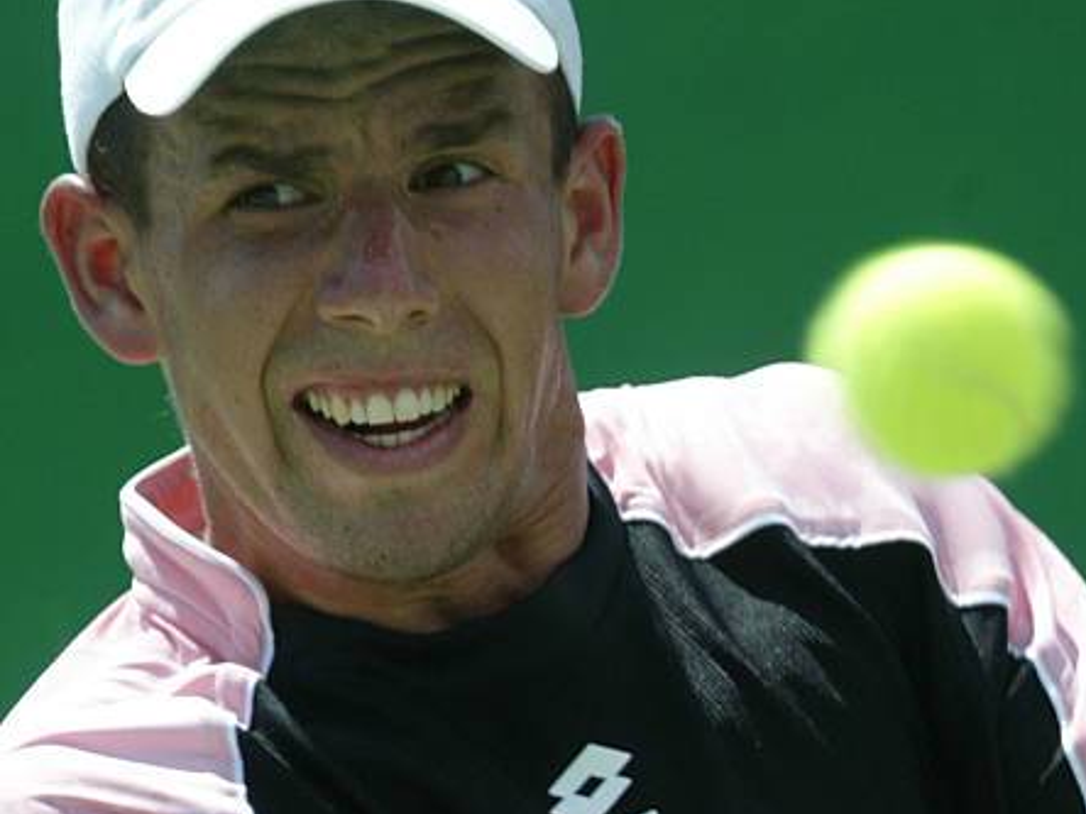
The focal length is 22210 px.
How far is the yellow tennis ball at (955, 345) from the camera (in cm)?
784.0
